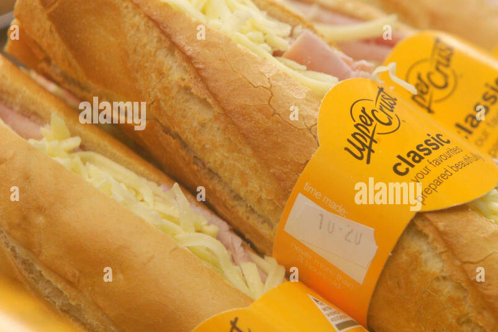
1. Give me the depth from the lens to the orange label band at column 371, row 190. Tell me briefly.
I'd say 279 millimetres.
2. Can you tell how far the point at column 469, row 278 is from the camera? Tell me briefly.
Estimated at 278 millimetres.
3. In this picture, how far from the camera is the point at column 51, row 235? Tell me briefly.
299 millimetres, roughly.
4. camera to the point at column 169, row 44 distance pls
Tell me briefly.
Its depth is about 304 millimetres.
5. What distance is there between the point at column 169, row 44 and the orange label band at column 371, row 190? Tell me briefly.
That's roughly 82 millimetres.
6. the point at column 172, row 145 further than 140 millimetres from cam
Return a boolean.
True
